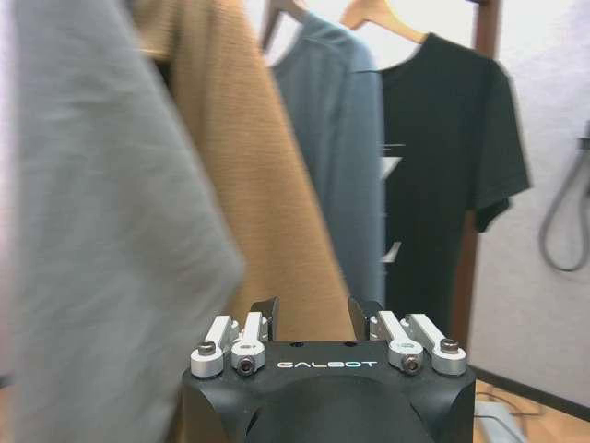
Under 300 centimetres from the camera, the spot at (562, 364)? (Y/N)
Y
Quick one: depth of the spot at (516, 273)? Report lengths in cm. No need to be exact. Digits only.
130
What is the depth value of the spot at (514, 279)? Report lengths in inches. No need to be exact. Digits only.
51
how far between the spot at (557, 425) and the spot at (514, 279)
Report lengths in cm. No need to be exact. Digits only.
53
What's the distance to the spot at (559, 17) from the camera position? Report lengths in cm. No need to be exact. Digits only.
112
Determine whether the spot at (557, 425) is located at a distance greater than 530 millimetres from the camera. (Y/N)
Y
